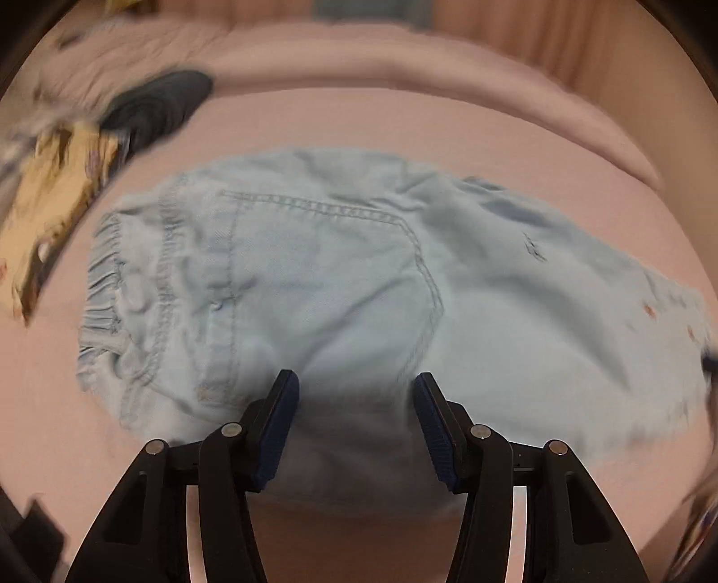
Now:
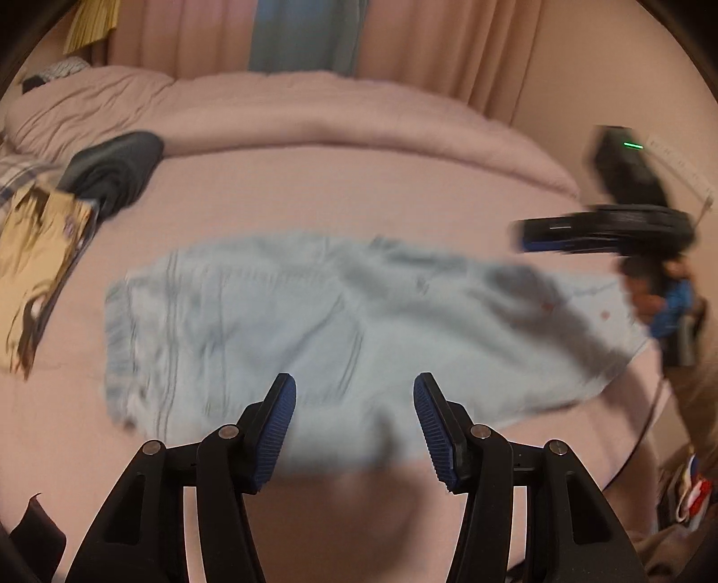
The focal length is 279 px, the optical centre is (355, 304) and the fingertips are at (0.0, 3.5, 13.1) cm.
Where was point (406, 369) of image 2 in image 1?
[492, 368]
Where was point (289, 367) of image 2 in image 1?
[327, 345]
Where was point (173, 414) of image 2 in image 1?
[154, 388]
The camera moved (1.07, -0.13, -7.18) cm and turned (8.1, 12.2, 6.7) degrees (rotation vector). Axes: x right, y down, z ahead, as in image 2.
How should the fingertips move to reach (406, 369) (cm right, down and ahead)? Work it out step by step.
Match in image 1: (492, 368)
Lens distortion: too large to triangulate
Depth ≈ 22.4 cm
Right of the camera ≈ 4.2 cm
Down from the camera ≈ 5.4 cm
Offset = (right, down, depth) - fingertips = (4.2, 5.4, 22.4) - (0.0, 3.5, 13.1) = (4.2, 1.9, 9.3) cm
If I closed now, would that point be between the fingertips? no
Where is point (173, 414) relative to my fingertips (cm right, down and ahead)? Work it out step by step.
Match in image 1: (154, 388)
Lens distortion: significant, but it mostly cancels in the depth
With the camera's turn undone = (154, 388) rotated by (-8.1, -12.2, -6.7) degrees = (43, 492)
Shift in x = 43 - 173 = -130 px
Pixels from centre = 43 - 355 = -312 px
Depth = (focal length * move right - pixels from centre * move ahead) / shift = (279 * 1.07 - (-312) * (-7.18)) / (-130) = (298.53 - 2240.16) / (-130) = -1941.63 / (-130) = 14.9 cm
Right of the camera ≈ -12.4 cm
Down from the camera ≈ 7.5 cm
Offset = (right, down, depth) - fingertips = (-12.4, 7.5, 14.9) - (0.0, 3.5, 13.1) = (-12.4, 4.0, 1.8) cm
If I closed now, would that point be between the fingertips? no
